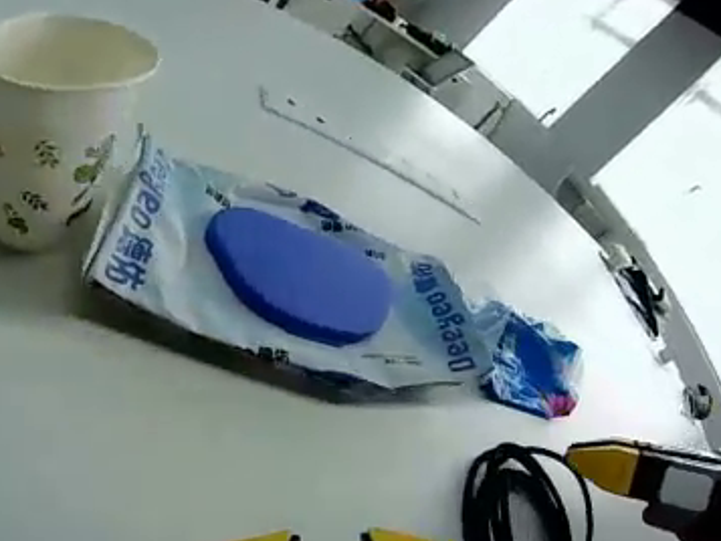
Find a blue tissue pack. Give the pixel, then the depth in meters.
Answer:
(532, 366), 0.321 meters

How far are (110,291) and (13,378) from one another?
47mm

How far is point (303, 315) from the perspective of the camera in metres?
0.187

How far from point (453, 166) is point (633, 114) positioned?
2721 mm

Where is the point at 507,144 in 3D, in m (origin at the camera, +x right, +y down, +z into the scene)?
(0.589, -0.523, 1.597)

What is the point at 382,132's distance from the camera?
500 mm

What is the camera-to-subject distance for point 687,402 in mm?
1117

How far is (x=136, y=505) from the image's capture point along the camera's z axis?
102 millimetres

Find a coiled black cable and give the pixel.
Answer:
[526, 533]

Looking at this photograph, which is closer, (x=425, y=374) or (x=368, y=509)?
(x=368, y=509)

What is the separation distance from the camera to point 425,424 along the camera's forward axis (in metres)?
0.209

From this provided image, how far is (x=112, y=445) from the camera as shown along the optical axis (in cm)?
11.1

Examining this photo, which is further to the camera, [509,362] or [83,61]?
[509,362]

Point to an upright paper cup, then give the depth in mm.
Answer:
[57, 128], 99 mm

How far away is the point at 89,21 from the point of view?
0.124m

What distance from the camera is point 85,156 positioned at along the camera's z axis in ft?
0.392

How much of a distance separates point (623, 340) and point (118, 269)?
0.851 m

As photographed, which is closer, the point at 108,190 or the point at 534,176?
the point at 108,190

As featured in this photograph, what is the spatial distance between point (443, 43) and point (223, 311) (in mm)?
3590

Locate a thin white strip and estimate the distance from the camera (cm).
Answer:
(372, 146), 44.0 cm

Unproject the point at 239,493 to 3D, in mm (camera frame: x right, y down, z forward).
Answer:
(-41, 75, 127)
